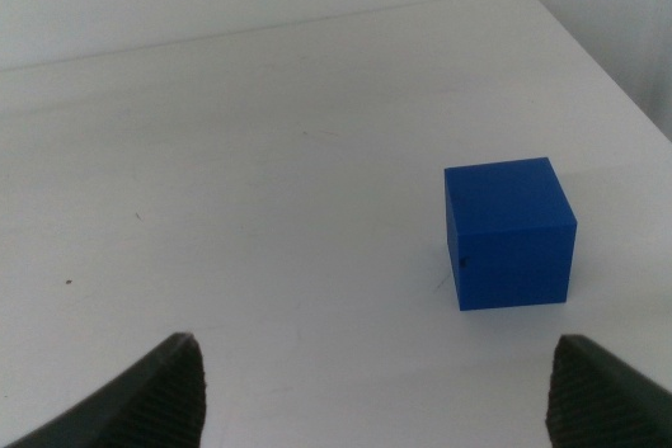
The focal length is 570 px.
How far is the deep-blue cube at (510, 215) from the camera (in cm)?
27.5
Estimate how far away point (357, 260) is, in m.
0.320
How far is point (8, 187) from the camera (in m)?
0.430
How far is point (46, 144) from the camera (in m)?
0.476
